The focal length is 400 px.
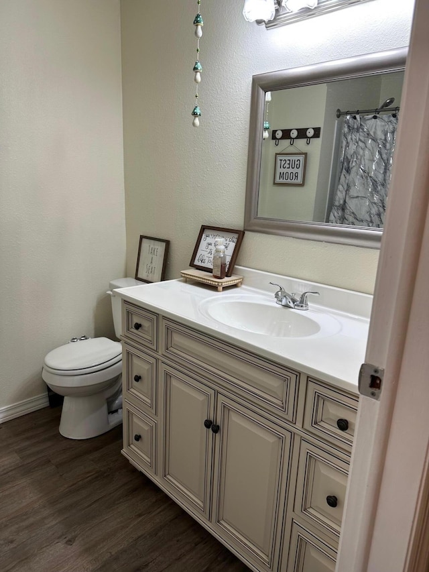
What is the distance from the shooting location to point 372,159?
1427 millimetres

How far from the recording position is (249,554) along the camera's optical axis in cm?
134

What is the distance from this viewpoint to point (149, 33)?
2.14 m

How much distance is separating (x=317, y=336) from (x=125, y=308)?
82cm

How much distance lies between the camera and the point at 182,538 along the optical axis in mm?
1552

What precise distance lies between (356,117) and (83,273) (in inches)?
67.1

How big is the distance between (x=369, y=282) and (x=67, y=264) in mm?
1663

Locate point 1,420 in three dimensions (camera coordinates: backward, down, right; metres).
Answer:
(-2.24, 0.74, -1.18)

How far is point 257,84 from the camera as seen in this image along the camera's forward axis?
1.69m

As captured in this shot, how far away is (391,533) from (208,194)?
62.5 inches

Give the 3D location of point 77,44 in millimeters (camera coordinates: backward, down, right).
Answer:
(-2137, -1276, -725)

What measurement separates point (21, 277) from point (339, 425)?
182cm

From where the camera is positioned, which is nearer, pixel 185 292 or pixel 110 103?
pixel 185 292

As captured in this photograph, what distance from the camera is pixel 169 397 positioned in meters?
1.57

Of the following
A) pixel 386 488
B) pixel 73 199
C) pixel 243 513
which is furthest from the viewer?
pixel 73 199

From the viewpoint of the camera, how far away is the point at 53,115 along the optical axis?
2117mm

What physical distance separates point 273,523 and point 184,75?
195 cm

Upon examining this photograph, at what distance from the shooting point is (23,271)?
7.13 feet

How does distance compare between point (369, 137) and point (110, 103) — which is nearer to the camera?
point (369, 137)

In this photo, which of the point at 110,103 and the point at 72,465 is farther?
the point at 110,103

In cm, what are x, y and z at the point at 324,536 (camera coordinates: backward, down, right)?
(-111, 69, 30)

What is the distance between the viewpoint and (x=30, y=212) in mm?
2137

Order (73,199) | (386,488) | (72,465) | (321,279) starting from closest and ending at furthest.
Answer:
1. (386,488)
2. (321,279)
3. (72,465)
4. (73,199)
